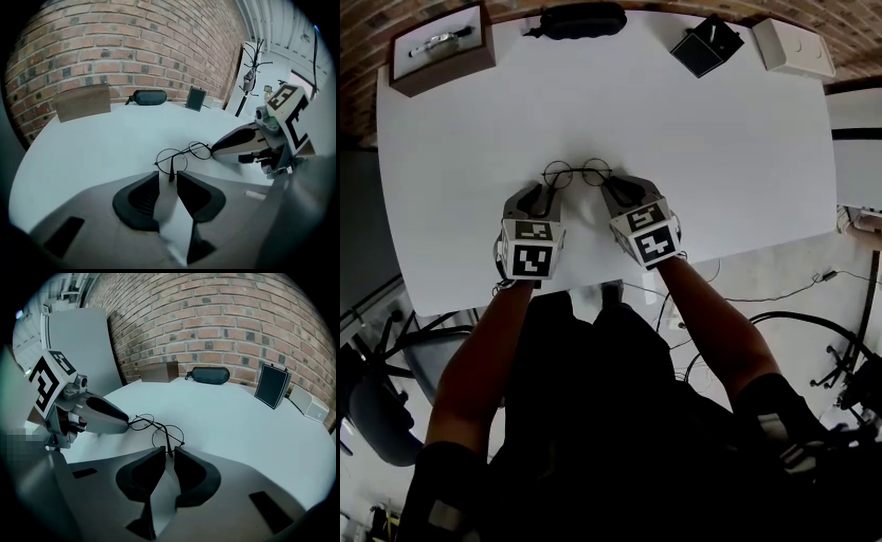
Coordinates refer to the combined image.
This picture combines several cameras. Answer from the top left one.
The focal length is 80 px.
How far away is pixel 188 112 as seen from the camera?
0.38 m

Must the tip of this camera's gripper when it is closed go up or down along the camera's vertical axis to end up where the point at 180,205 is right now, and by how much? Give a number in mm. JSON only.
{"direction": "down", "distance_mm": 48}

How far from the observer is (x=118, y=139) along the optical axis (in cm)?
15.9

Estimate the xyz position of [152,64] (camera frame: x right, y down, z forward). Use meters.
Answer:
(-0.079, -0.346, 0.327)

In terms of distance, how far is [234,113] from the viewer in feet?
3.36

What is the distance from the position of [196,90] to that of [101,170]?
46.4cm

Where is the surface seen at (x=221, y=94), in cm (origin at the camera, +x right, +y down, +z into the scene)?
(73.9, -53.8, 91.8)

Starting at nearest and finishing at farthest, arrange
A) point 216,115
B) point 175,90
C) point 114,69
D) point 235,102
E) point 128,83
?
1. point 114,69
2. point 128,83
3. point 216,115
4. point 175,90
5. point 235,102

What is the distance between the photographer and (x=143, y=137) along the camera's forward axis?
0.599ft

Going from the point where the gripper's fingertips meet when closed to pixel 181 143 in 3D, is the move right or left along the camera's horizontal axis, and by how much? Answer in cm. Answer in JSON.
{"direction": "right", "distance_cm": 2.4}

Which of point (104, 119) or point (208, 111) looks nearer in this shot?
point (104, 119)

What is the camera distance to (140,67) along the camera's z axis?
306mm

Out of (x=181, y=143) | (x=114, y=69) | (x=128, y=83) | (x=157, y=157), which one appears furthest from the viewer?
(x=128, y=83)

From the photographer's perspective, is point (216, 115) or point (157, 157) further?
point (216, 115)

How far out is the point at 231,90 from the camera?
1062 mm

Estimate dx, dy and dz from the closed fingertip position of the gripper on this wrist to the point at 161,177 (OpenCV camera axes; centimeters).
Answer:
(-1.8, 1.8, 0.6)

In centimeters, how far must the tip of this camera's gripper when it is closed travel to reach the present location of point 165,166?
2.7

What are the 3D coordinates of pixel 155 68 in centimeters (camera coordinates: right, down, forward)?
(-6.7, -33.7, 34.6)

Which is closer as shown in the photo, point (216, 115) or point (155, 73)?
point (155, 73)

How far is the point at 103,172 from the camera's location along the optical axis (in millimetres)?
97

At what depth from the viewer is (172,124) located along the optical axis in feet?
0.84

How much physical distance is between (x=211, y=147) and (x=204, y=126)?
11.4cm

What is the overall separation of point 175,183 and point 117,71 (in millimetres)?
446

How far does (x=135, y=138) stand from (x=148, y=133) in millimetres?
37

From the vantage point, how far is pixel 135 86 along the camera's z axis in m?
0.35

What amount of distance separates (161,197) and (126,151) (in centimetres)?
10.2

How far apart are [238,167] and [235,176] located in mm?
33
